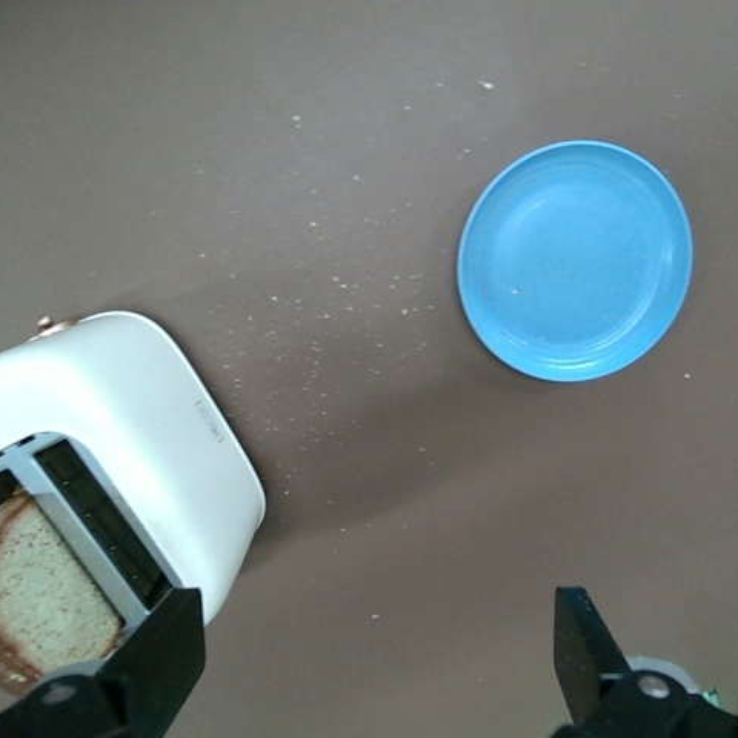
side shift to align with the toaster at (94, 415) ... left 18.6 cm
left or right from the gripper to the slice ... left
approach-axis distance from the gripper tips to the slice ... 15.6 cm
Wrist-cam up/down from the gripper axis toward the slice ... down
the toaster forward offset from the fingertips along the gripper's axis ... 19.5 cm
